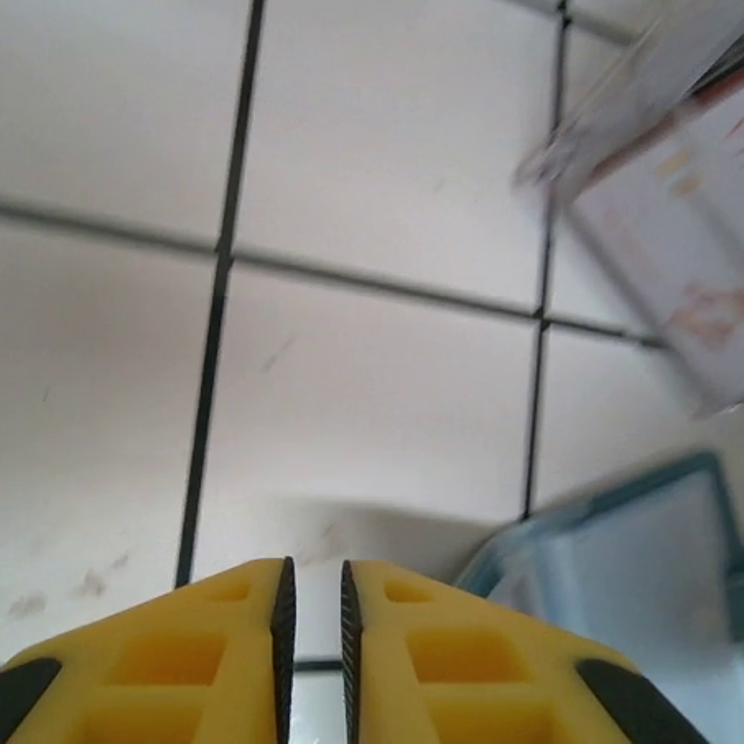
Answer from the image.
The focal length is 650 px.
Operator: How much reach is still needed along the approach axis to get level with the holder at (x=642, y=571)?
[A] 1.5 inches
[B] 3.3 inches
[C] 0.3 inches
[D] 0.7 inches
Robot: [B] 3.3 inches
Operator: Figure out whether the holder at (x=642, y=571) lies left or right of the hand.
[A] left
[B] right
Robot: [B] right
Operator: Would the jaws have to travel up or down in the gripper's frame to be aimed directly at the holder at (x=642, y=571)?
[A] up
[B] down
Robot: [B] down
